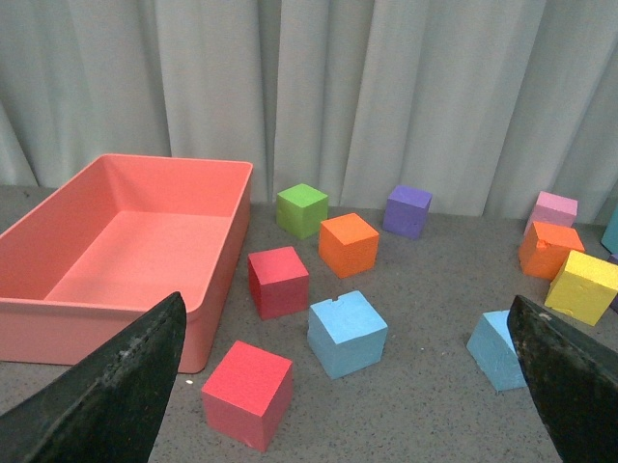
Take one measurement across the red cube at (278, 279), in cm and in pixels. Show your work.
Actual size ~ 8.2 cm
Opposite edges: (273, 249), (285, 314)
Size in pixels = sqrt((285 - 273)**2 + (314 - 249)**2) = 66 px
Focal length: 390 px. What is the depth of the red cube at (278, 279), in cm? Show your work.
Depth = focal length * actual size / size in pixels = 390 * 8.2 / 66 = 48.5 cm
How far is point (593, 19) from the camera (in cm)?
53.4
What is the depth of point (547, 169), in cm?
64.9
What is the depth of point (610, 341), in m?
0.47
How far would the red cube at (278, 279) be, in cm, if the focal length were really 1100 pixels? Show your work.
Depth = focal length * actual size / size in pixels = 1100 * 8.2 / 66 = 136.7 cm
